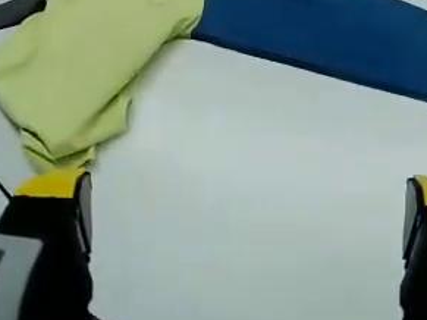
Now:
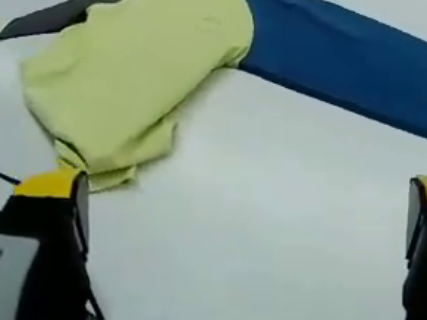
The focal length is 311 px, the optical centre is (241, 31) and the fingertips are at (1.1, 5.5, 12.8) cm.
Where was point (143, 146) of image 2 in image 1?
[99, 125]
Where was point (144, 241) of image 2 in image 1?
[109, 221]
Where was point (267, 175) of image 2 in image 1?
[223, 142]
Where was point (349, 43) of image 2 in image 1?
[302, 2]
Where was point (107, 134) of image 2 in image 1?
[66, 118]
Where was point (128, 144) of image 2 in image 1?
[86, 125]
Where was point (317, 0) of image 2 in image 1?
out of view
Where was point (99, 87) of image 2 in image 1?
[57, 72]
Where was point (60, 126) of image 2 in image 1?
[23, 116]
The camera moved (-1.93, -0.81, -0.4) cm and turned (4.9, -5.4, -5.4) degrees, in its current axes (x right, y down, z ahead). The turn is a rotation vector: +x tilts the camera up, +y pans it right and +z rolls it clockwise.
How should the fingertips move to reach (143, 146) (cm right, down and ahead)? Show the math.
Match in image 1: (99, 125)
Lens distortion: too large to triangulate
Depth by eye ≈ 22.9 cm
Right of the camera ≈ -7.9 cm
Down from the camera ≈ 9.2 cm
From the fingertips = (right, down, depth) − fingertips = (-7.9, 9.2, 22.9) − (1.1, 5.5, 12.8) = (-9.0, 3.7, 10.1) cm
If I closed now, would that point be between the fingertips? no
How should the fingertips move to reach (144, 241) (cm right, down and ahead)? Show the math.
Match in image 1: (109, 221)
Lens distortion: too large to triangulate
Depth by eye ≈ 17.0 cm
Right of the camera ≈ -6.7 cm
Down from the camera ≈ 14.4 cm
From the fingertips = (right, down, depth) − fingertips = (-6.7, 14.4, 17.0) − (1.1, 5.5, 12.8) = (-7.8, 8.9, 4.2) cm
If I closed now, would that point be between the fingertips? no
